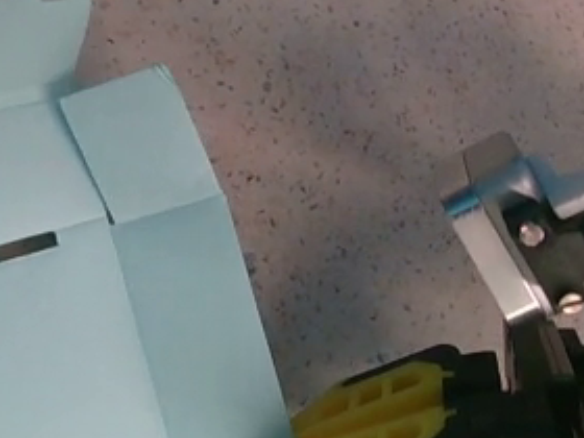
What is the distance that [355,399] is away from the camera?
0.845 ft

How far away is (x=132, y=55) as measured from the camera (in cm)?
28.6

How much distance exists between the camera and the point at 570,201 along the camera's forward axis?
189 millimetres

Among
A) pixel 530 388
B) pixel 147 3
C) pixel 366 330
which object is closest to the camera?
pixel 530 388

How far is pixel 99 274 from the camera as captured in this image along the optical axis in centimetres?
25.1

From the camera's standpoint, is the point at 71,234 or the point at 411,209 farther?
the point at 411,209

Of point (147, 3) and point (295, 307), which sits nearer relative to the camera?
point (147, 3)

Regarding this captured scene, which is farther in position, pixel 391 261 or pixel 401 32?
pixel 401 32

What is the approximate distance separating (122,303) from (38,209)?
0.039m

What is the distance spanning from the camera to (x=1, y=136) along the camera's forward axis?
241 mm

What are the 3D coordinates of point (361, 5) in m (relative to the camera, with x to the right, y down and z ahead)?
(0.031, -0.096, 0.363)

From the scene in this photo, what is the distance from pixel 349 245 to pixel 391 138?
5.5 cm

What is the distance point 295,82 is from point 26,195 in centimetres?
13.1

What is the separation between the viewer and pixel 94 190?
0.828 ft

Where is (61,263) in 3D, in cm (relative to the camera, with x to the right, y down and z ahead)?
(-7.1, 1.4, 24.6)

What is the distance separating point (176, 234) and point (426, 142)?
6.23 inches

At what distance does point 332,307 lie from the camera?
327 mm

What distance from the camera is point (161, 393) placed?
0.256 meters

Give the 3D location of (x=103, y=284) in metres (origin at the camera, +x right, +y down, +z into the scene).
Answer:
(-0.059, 0.020, 0.252)

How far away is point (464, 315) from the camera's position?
14.70 inches

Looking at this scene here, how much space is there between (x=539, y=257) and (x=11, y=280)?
14.8cm

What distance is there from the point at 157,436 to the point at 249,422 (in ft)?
0.094

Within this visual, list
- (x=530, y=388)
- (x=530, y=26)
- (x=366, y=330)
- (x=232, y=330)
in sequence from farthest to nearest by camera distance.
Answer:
(x=530, y=26)
(x=366, y=330)
(x=232, y=330)
(x=530, y=388)
